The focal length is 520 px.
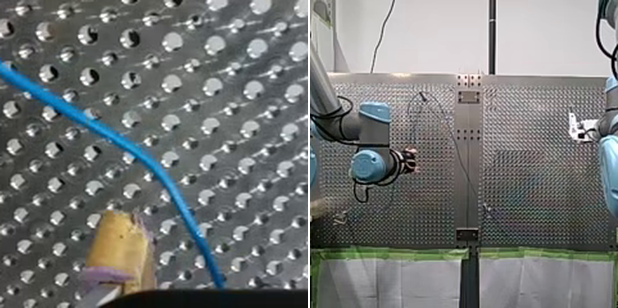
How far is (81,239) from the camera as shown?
30.0cm

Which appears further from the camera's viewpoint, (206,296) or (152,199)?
(152,199)

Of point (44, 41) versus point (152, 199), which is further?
point (152, 199)

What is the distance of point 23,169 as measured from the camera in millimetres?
289

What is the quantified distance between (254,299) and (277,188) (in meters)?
0.18

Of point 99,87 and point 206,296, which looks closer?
point 206,296

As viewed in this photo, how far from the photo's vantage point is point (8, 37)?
0.26 meters

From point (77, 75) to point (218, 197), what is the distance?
0.09 meters

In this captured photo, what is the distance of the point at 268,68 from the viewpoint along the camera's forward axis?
0.24 m

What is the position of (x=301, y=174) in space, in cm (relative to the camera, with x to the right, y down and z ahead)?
(7.5, 1.1, 25.9)

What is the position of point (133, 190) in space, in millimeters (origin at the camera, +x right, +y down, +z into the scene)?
(-11, 19, 283)

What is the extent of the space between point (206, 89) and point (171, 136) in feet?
0.10

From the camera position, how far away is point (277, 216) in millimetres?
270

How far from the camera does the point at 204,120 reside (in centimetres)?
25.9

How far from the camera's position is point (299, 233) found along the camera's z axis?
0.890 ft

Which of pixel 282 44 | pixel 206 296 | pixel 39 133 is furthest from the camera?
pixel 39 133

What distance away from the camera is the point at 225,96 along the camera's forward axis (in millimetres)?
252

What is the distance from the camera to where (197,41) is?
24.5 cm

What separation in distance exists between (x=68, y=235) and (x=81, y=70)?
94 mm

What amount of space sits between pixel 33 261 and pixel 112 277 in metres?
0.20

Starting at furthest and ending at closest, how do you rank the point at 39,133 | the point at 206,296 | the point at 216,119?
the point at 39,133
the point at 216,119
the point at 206,296

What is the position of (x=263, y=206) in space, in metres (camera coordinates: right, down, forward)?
(0.057, 0.027, 0.270)
